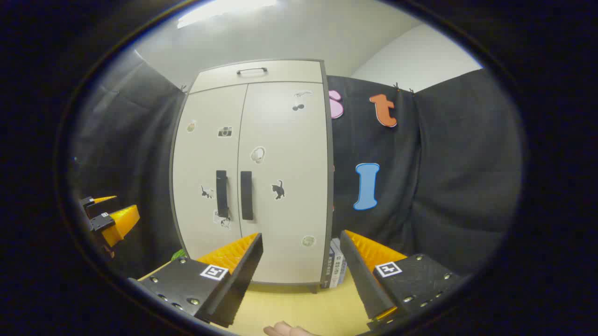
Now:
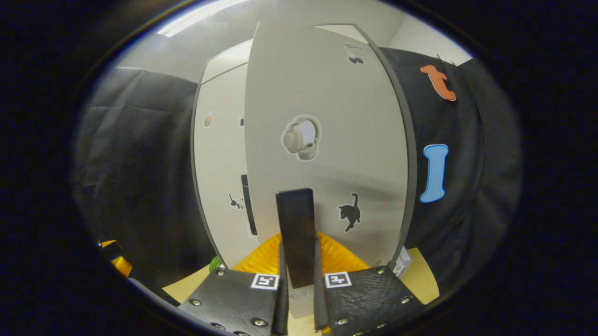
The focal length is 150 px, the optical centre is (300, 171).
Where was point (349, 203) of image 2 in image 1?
[278, 186]
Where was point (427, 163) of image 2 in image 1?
[359, 178]
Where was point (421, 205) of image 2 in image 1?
[355, 211]
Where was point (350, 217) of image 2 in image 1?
[278, 193]
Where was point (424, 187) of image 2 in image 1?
[357, 197]
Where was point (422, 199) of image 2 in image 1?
[355, 206]
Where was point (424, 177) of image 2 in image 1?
[356, 189]
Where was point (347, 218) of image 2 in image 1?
[277, 194]
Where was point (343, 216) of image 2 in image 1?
[274, 192]
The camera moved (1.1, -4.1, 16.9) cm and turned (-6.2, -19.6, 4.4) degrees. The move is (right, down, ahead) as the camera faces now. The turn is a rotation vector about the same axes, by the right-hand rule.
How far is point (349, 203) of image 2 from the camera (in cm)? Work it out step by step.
Same point in image 1: (278, 186)
Lens distortion: too large to triangulate
Depth by eye ≈ 15.6 cm
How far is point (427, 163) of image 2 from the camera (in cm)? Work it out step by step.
Same point in image 1: (359, 178)
Lens distortion: too large to triangulate
Depth by eye ≈ 50.5 cm
